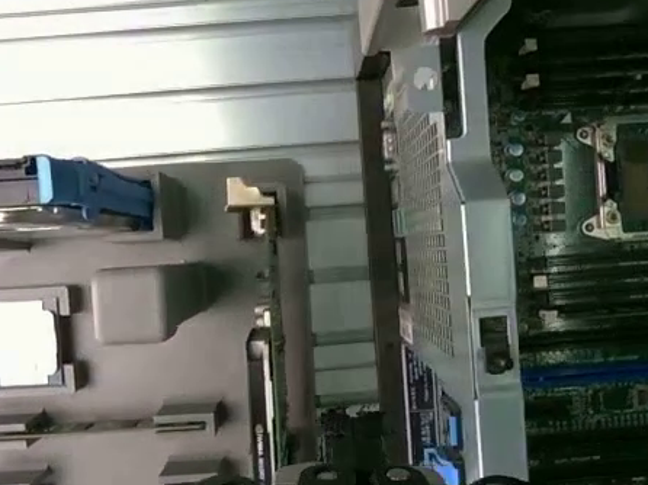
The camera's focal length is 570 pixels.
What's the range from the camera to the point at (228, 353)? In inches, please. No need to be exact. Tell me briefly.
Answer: The z-distance from the camera to the point at (228, 353) is 14 inches.
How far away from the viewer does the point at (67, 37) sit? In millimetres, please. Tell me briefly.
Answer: The point at (67, 37) lies at roughly 362 millimetres from the camera.
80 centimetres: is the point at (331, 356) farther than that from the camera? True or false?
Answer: false
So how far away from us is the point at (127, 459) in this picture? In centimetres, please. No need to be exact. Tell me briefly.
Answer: Measured from the camera, the point at (127, 459) is 35 centimetres away.
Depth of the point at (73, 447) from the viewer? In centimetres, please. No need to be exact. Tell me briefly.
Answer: The camera sees the point at (73, 447) at a depth of 35 centimetres.
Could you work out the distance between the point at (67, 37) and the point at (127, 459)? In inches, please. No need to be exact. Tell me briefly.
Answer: The real-world distance between the point at (67, 37) and the point at (127, 459) is approximately 11 inches.
